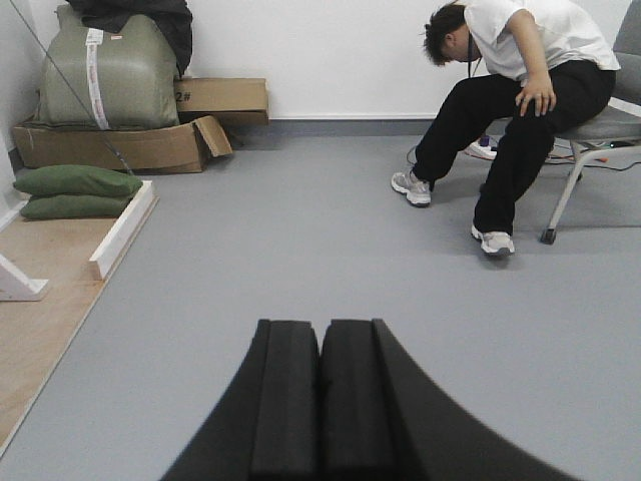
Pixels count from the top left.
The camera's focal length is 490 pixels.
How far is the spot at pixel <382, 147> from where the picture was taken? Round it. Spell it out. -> two hundred eighty-nine centimetres
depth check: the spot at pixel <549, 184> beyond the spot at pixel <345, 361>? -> yes
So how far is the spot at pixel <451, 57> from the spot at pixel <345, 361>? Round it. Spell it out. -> two hundred three centimetres
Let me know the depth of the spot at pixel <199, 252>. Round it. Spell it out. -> one hundred eighty-nine centimetres
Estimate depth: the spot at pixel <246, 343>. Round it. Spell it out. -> one hundred forty-three centimetres
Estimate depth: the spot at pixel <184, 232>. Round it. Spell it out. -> two hundred two centimetres
